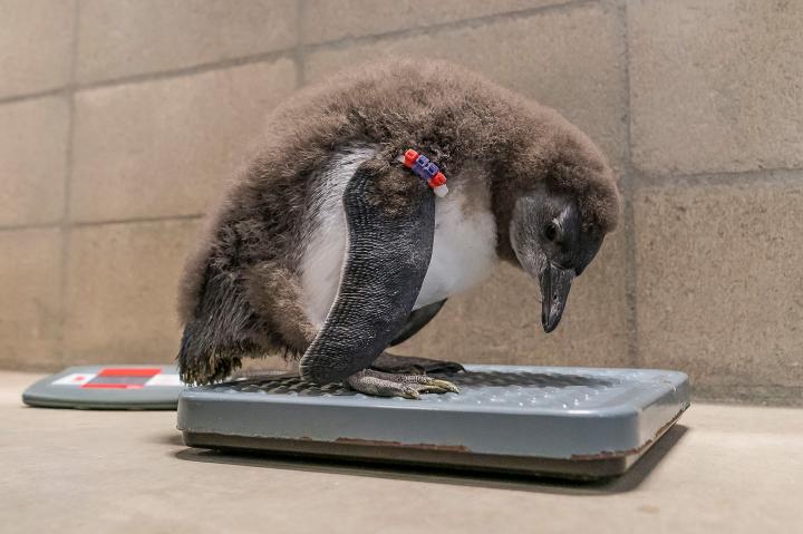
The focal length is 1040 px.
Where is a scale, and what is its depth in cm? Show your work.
Location: (451, 424)
Opposite edges: (179, 424), (687, 406)
Size in pixels = sqrt((687 - 179)^2 + (424 - 406)^2) = 508 px
True size: about 34.6 cm
Distance = focal length * true size / size in pixels = 1040 * 34.6 / 508 = 70.8 cm
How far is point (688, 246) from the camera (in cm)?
105.1
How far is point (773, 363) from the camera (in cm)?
101.4
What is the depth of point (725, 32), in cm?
104.9
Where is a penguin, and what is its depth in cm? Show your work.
Location: (388, 224)
Opposite edges: (181, 318), (586, 137)
Size in pixels = sqrt((586 - 181)^2 + (318 - 137)^2) = 444 px
True size: about 33.3 cm
Distance = focal length * true size / size in pixels = 1040 * 33.3 / 444 = 78.0 cm
